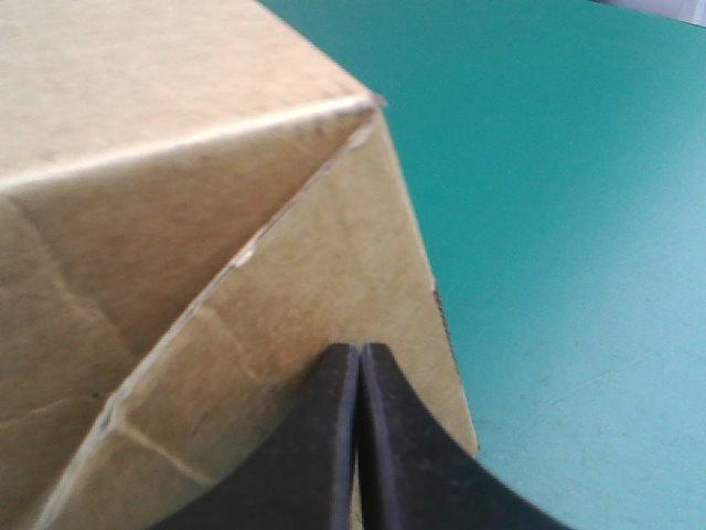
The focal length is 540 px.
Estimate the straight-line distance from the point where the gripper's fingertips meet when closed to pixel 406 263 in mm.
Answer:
29

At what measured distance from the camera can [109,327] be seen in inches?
3.37

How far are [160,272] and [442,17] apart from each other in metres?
0.48

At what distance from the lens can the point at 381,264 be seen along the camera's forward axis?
0.12 m

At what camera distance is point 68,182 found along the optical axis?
74mm

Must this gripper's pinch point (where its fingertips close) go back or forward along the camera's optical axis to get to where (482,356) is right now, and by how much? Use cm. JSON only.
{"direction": "forward", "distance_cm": 15.3}

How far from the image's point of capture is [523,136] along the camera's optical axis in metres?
0.38

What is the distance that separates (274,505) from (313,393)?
31mm

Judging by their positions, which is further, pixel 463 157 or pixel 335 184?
pixel 463 157

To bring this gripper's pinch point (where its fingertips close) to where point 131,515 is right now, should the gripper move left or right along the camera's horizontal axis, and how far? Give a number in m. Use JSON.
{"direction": "left", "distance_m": 0.040}

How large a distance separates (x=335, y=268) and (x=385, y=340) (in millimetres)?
33

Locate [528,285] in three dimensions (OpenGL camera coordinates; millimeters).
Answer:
(97, -25, -300)

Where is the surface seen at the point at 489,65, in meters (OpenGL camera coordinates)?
(0.111, 0.141, -0.445)

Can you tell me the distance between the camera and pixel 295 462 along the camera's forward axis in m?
0.07

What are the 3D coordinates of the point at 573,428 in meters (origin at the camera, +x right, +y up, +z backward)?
(0.099, -0.085, -0.247)

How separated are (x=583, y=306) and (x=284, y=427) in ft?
0.80

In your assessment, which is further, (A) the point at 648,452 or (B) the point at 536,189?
(B) the point at 536,189

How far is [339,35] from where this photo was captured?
51.2cm

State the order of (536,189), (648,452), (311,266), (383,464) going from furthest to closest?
(536,189) → (648,452) → (311,266) → (383,464)

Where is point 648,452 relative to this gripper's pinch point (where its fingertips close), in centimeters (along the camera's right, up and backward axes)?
(12.6, -5.9, -11.4)

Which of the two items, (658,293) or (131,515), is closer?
(131,515)

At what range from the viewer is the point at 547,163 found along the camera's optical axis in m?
0.36

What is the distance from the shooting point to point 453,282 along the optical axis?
308mm

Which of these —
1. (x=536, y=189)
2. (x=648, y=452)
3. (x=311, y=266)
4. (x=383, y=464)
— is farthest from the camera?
(x=536, y=189)

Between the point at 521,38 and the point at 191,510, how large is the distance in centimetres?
47.8

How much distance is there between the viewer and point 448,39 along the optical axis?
0.48m

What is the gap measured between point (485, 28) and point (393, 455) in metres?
0.47
